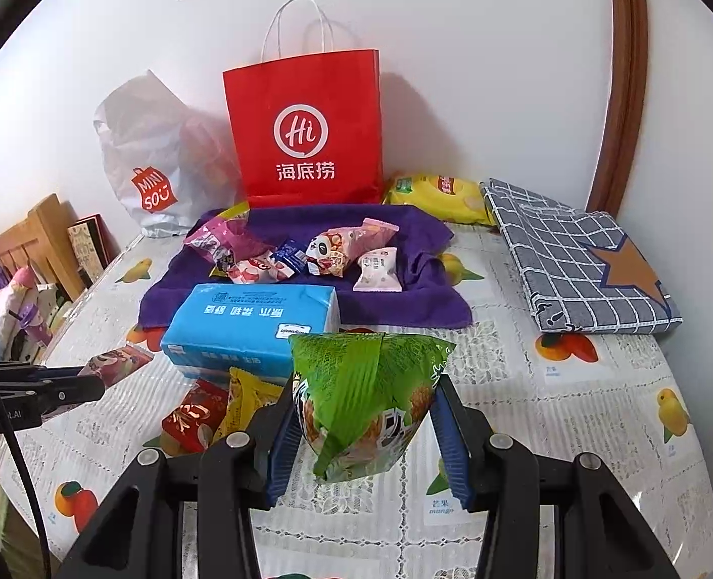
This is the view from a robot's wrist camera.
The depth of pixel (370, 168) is 17.1 inches.
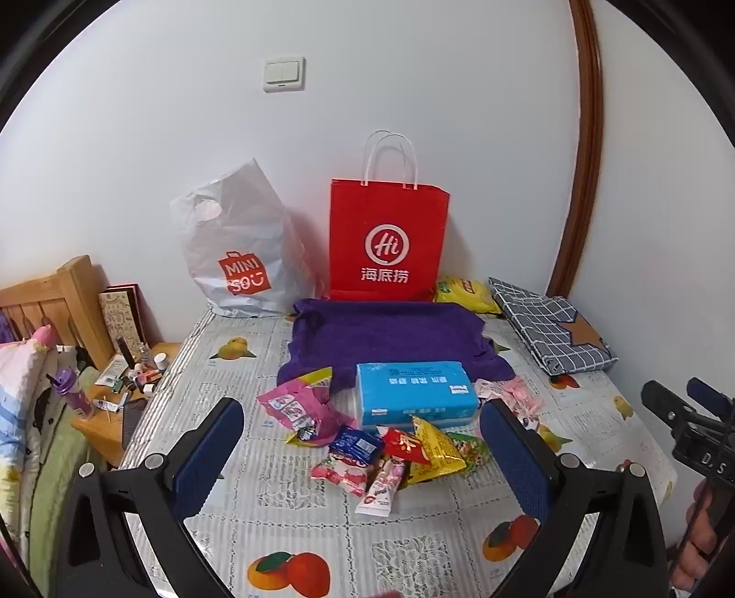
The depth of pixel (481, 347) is 19.0 inches.
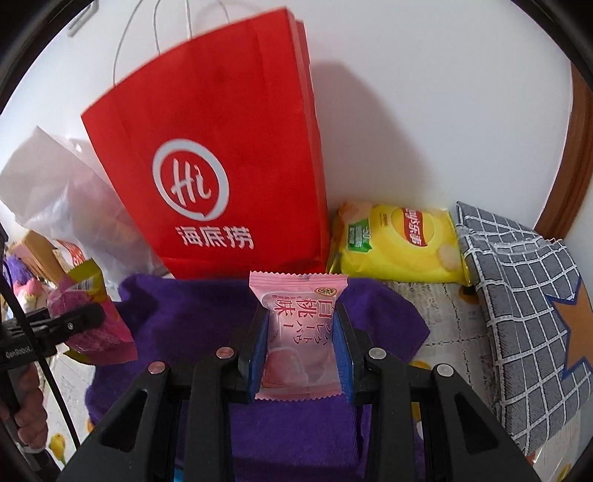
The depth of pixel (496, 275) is 7.3 inches.
